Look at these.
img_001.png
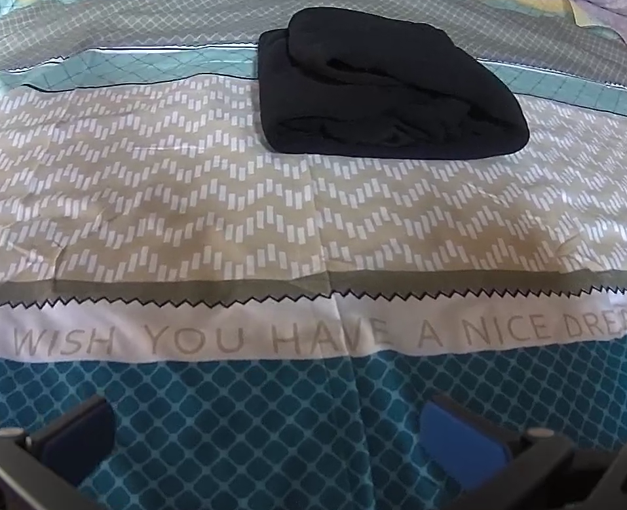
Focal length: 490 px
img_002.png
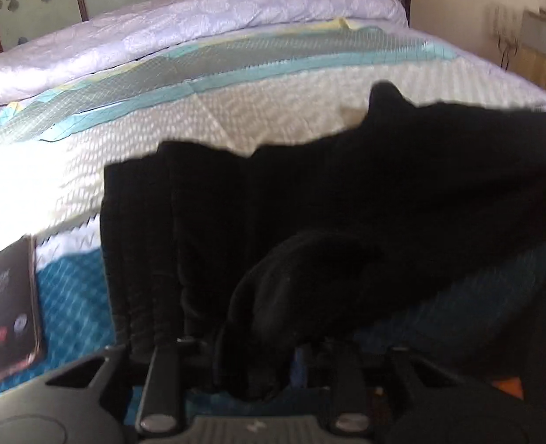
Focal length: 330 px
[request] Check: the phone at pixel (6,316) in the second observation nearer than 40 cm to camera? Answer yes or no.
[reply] Yes.
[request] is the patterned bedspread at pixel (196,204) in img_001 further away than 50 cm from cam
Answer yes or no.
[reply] No.
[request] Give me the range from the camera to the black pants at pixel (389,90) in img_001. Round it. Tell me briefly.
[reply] Approximately 36 cm.
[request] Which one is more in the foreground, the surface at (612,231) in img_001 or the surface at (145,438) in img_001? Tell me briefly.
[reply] The surface at (145,438) in img_001 is nearer.
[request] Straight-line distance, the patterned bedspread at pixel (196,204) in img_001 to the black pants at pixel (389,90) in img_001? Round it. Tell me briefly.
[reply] The distance is about 17 cm.
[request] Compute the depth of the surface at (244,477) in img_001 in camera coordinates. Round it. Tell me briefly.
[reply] Roughly 19 cm from the viewpoint.
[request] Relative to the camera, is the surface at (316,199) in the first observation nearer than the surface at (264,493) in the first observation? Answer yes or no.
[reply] No.
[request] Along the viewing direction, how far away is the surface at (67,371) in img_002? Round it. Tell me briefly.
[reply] It's 7 cm away.
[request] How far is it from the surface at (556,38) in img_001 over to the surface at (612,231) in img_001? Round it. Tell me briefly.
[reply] 47 cm
